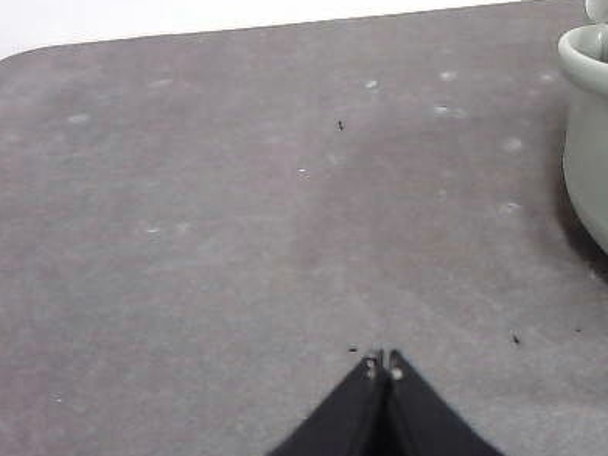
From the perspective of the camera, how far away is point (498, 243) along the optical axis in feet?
1.196

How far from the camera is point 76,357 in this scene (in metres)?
0.334

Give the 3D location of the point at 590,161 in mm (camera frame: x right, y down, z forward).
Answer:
(129, -30, 308)

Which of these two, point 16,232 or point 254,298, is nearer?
point 254,298

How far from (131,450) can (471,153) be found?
0.926ft

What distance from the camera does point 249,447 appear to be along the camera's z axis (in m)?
0.273

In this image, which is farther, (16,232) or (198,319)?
(16,232)

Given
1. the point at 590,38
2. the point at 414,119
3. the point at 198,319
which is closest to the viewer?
the point at 590,38

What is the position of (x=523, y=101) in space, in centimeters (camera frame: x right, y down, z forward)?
(16.4, -9.5, 51.5)

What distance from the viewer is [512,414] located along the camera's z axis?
10.48 inches

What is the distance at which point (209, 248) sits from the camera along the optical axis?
398mm

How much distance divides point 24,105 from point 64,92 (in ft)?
0.115

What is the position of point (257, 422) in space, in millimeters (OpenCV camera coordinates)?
(-18, 77, 284)

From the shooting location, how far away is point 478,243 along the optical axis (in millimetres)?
367

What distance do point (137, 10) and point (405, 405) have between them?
28.05 inches

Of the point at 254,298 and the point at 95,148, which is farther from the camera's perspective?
the point at 95,148

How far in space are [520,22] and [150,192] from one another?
1.366 feet

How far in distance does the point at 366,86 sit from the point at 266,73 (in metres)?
0.098

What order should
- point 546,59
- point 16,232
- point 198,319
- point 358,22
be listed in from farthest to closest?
point 358,22 → point 546,59 → point 16,232 → point 198,319

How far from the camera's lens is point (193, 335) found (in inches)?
13.20

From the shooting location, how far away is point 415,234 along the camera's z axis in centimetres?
38.3

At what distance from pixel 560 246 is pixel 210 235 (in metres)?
0.193

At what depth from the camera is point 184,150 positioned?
1.679 ft
